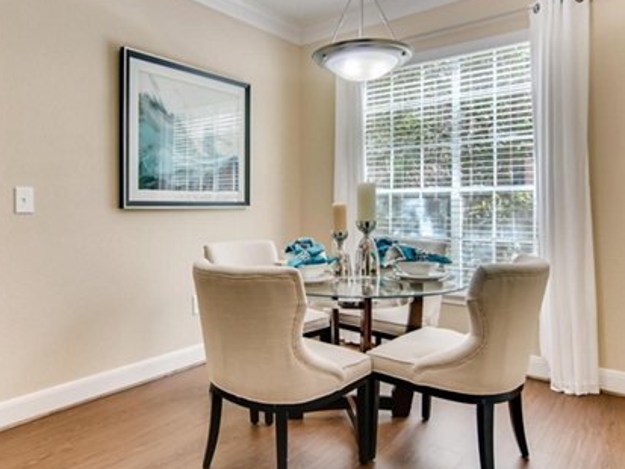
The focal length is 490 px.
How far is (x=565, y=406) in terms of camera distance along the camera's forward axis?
2769 millimetres

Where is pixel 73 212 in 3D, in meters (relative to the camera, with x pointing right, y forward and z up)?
(-1.29, 2.50, 0.12)

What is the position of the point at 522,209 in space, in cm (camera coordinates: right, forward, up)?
(131, 321, 16)

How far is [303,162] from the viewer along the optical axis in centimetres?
414

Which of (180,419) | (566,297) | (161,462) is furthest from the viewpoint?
(566,297)

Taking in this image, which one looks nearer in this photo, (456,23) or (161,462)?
(161,462)

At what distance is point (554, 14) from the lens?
2.90 m

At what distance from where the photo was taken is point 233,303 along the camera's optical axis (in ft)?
5.50

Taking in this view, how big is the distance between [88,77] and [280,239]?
1.96 m

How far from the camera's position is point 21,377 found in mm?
2320

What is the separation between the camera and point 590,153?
2902 mm

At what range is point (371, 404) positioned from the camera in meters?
2.08

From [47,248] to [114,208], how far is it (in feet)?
1.47

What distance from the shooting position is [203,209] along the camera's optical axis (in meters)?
3.27

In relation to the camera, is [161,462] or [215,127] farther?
[215,127]

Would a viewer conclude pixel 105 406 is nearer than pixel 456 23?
Yes

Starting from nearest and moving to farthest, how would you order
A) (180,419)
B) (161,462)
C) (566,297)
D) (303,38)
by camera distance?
(161,462), (180,419), (566,297), (303,38)

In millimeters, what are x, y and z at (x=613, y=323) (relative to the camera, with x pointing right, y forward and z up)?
(1654, 2919, -484)

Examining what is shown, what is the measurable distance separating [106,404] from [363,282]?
1548mm

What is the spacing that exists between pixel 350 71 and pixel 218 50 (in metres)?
1.40

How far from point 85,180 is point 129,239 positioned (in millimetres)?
448

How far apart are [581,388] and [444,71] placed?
2.14m

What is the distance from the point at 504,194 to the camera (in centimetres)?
326
